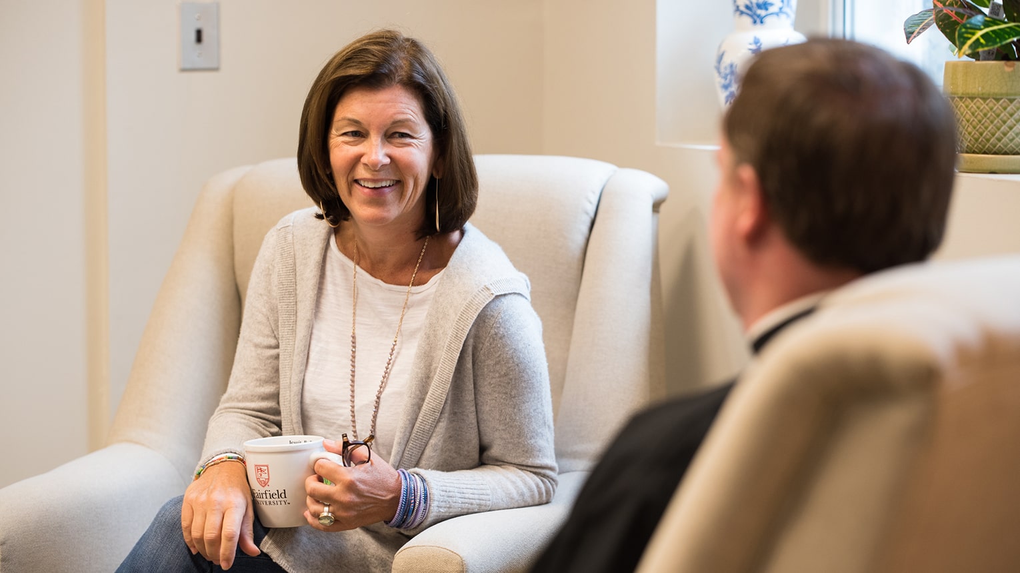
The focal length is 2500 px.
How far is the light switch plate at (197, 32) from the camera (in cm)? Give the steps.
Edges: (199, 2), (199, 70)
True size: about 9.6 cm
Apparent size = 70 - 2 = 68 px
Depth = focal length * true size / apparent size = 2500 * 9.6 / 68 = 352.9 cm
